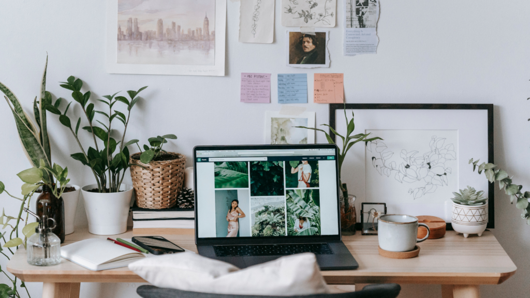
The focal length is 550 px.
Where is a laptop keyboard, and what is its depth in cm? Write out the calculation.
Position in the image: (271, 250)
Endpoints: (216, 251), (330, 249)
Span in pixels = sqrt((330 - 216)^2 + (251 - 249)^2) = 114 px
Actual span: about 28.4 cm
Distance from the camera = focal length * actual span / span in pixels = 550 * 28.4 / 114 = 137.0 cm
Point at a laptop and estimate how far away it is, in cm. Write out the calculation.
Position in the image: (268, 203)
Endpoints: (195, 190), (339, 215)
Span in pixels = sqrt((339 - 195)^2 + (215 - 190)^2) = 146 px
Actual span: about 38.3 cm
Distance from the camera = focal length * actual span / span in pixels = 550 * 38.3 / 146 = 144.3 cm
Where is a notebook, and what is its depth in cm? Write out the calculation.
Position in the image: (99, 254)
Endpoints: (61, 251), (145, 256)
Span in pixels = sqrt((145 - 61)^2 + (256 - 251)^2) = 84 px
Actual span: about 19.6 cm
Distance from the camera = focal length * actual span / span in pixels = 550 * 19.6 / 84 = 128.3 cm
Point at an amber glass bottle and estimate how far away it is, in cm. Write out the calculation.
Position in the image: (52, 210)
Endpoints: (42, 186), (64, 241)
Span in pixels = sqrt((64 - 42)^2 + (241 - 186)^2) = 59 px
Actual span: about 15.0 cm
Distance from the camera = focal length * actual span / span in pixels = 550 * 15.0 / 59 = 139.8 cm
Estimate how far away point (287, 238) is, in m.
1.412
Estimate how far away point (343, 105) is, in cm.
155.0
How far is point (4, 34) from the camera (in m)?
1.510
